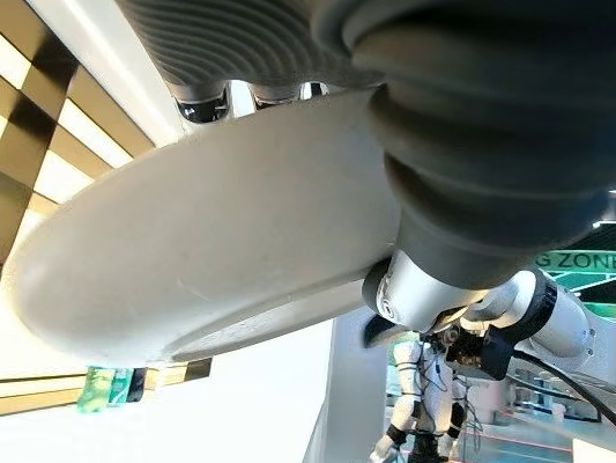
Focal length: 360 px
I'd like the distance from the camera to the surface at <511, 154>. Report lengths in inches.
2.3 inches
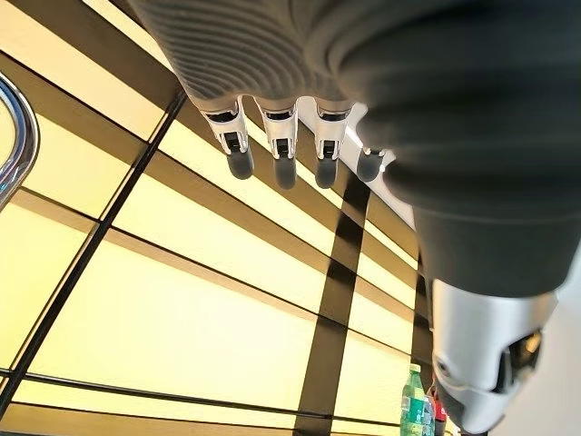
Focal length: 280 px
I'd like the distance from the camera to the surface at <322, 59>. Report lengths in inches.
2.5 inches
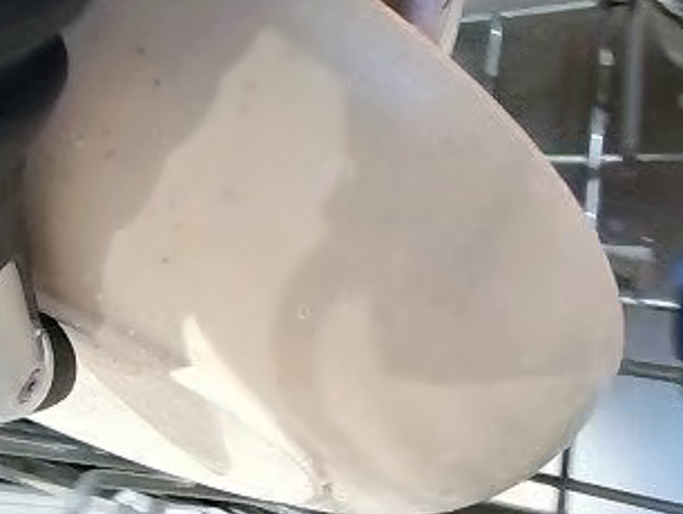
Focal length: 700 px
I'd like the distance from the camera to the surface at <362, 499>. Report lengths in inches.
4.7 inches
